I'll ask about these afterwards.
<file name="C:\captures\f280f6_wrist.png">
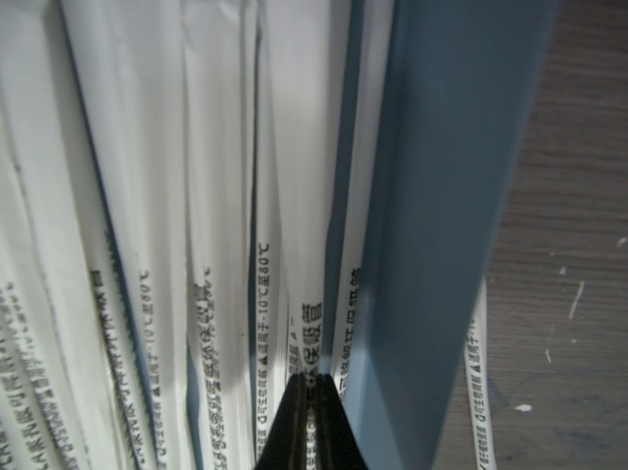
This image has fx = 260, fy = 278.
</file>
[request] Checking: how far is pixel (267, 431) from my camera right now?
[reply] Around 66 millimetres.
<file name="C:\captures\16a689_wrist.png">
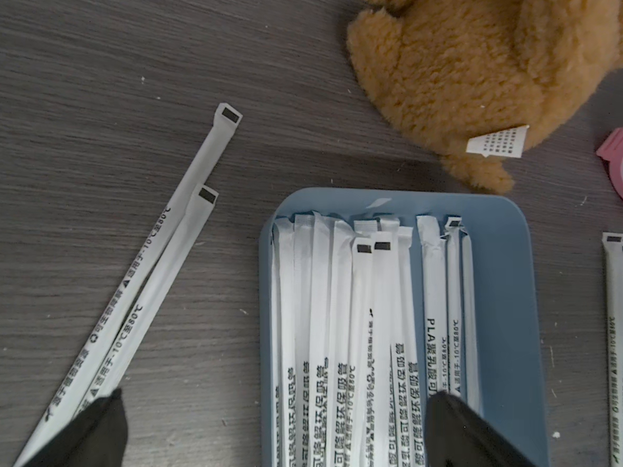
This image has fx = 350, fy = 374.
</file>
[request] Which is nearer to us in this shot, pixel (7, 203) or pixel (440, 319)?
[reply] Pixel (7, 203).
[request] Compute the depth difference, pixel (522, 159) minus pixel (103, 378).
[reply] Around 160 millimetres.
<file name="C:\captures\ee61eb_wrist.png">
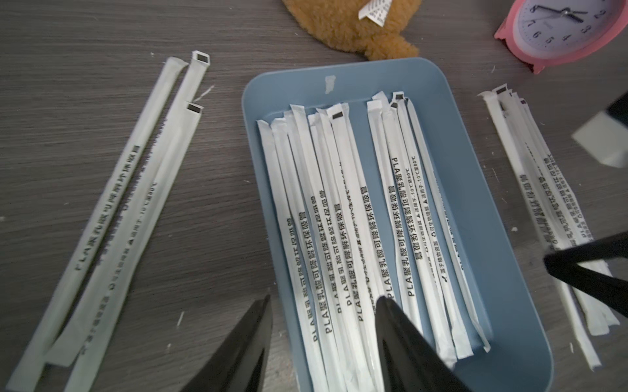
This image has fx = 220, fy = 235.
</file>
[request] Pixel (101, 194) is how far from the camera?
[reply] Around 166 millimetres.
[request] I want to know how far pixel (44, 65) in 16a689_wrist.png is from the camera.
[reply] Around 169 millimetres.
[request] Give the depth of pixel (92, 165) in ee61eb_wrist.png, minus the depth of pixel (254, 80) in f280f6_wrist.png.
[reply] 101 millimetres.
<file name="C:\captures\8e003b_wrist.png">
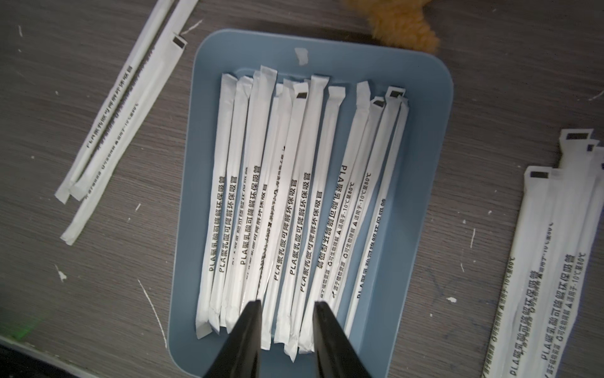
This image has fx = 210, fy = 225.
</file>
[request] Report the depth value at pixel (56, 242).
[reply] Around 247 millimetres.
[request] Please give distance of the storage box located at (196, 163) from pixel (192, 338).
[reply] Around 157 millimetres.
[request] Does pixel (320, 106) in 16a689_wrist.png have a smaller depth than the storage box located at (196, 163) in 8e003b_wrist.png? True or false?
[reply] False.
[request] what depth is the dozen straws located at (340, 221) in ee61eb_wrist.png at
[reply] Around 185 millimetres.
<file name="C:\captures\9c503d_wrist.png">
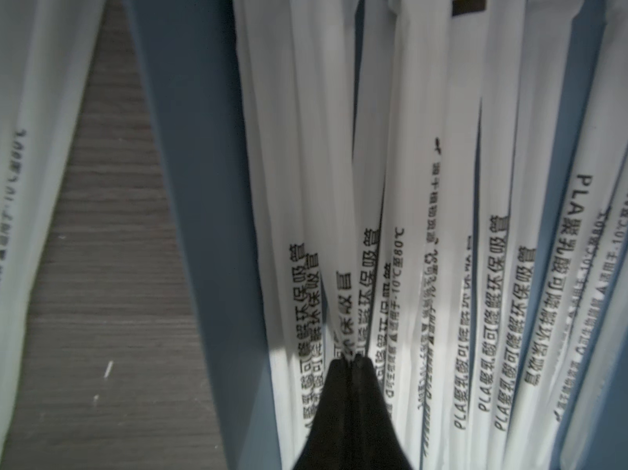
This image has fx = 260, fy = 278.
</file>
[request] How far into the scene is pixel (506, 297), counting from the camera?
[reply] Around 99 millimetres.
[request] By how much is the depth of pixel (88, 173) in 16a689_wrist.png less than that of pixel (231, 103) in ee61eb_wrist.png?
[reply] 27 millimetres.
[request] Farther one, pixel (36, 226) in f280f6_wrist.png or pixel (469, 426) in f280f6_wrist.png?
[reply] Pixel (469, 426) in f280f6_wrist.png.
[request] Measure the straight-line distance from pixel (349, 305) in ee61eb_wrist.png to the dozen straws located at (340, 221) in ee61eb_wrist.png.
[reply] Around 61 millimetres.
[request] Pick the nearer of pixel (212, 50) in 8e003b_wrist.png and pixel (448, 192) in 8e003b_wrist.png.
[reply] Pixel (212, 50) in 8e003b_wrist.png.
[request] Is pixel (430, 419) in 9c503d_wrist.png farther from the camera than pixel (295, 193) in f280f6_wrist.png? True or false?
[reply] True.
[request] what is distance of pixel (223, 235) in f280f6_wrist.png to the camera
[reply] Around 80 millimetres.
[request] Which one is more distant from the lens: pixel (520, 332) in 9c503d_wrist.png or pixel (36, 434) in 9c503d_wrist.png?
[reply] Pixel (36, 434) in 9c503d_wrist.png.
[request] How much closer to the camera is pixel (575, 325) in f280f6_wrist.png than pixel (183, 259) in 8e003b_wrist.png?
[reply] 79 millimetres.
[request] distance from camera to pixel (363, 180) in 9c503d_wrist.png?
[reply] Around 88 millimetres.
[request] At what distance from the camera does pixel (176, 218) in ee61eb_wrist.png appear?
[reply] Around 173 millimetres.
